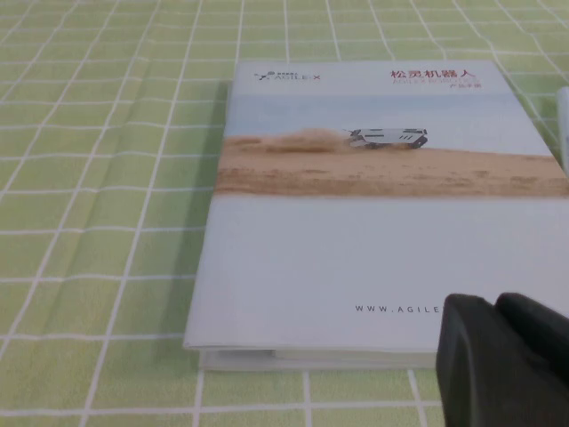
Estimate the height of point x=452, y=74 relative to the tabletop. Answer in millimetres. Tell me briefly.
It's 22 millimetres up.
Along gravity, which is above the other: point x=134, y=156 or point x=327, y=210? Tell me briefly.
It's point x=327, y=210.
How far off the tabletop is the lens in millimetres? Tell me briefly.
It's 217 millimetres up.
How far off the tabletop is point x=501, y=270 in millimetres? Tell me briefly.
Its height is 20 millimetres.
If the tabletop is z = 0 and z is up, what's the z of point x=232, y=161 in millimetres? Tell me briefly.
Its height is 23 millimetres.
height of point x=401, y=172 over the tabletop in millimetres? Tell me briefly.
Its height is 22 millimetres.
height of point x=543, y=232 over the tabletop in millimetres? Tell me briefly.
Its height is 20 millimetres.
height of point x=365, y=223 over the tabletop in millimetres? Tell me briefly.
It's 21 millimetres up.
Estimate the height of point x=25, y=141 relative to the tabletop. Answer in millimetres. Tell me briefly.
It's 0 millimetres up.
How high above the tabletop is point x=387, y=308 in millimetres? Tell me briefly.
It's 20 millimetres up.
